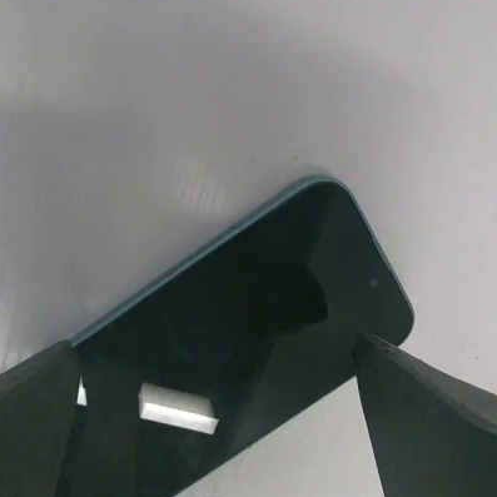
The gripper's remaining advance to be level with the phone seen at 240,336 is 12 mm.
